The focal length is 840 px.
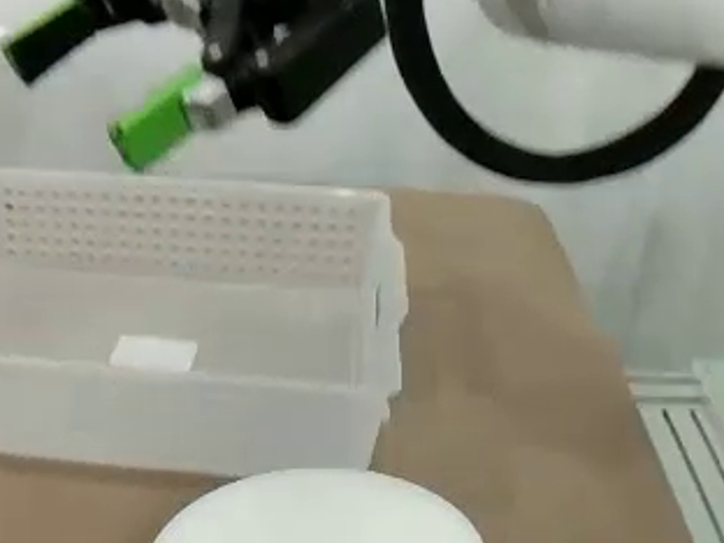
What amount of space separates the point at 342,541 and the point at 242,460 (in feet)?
1.010

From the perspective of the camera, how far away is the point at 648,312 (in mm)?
1599

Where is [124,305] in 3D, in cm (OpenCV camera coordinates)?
(-15.9, 2.1, 54.7)

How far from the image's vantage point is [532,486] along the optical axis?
441 millimetres

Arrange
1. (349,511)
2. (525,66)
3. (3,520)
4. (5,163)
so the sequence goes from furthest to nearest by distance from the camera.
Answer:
1. (5,163)
2. (525,66)
3. (3,520)
4. (349,511)

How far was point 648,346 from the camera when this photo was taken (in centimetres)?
164.0

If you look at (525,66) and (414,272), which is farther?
(525,66)

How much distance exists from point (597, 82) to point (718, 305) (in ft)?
1.862

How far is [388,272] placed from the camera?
0.480 m

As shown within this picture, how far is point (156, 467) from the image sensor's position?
41.8 cm

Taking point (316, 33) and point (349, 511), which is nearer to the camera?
point (349, 511)

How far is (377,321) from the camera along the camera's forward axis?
17.83 inches

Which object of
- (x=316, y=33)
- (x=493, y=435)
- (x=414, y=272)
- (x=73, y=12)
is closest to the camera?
(x=316, y=33)

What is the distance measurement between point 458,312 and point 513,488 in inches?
6.79

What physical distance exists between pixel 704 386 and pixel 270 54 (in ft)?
2.116

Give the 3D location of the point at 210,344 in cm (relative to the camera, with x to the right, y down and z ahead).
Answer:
(-9.5, 4.6, 52.1)

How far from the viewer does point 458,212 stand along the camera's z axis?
0.718 m

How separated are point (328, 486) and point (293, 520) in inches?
0.40

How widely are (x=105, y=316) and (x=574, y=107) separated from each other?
1005mm

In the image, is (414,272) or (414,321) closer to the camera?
(414,321)

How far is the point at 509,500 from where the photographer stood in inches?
16.91

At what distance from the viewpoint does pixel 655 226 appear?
4.928 ft

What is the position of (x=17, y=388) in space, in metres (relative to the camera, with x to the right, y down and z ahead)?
(-0.167, 0.055, 0.381)
